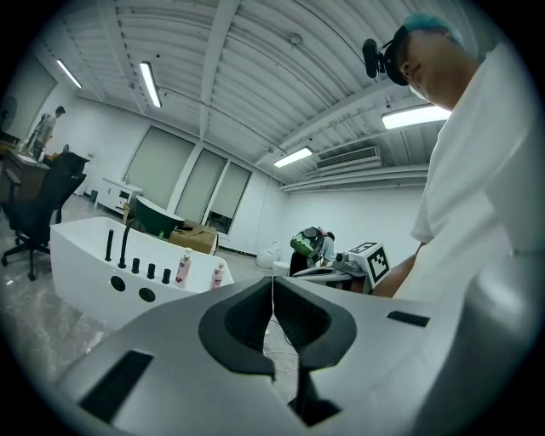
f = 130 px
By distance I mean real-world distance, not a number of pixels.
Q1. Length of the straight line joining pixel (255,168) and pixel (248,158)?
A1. around 1.6 ft

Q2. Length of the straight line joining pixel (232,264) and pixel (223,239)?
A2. around 3.4 ft

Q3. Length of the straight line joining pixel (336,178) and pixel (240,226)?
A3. around 9.7 ft

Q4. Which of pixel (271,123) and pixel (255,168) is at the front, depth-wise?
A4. pixel (271,123)

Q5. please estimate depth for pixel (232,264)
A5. around 9.4 ft

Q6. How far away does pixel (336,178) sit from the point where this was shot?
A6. around 8.1 ft

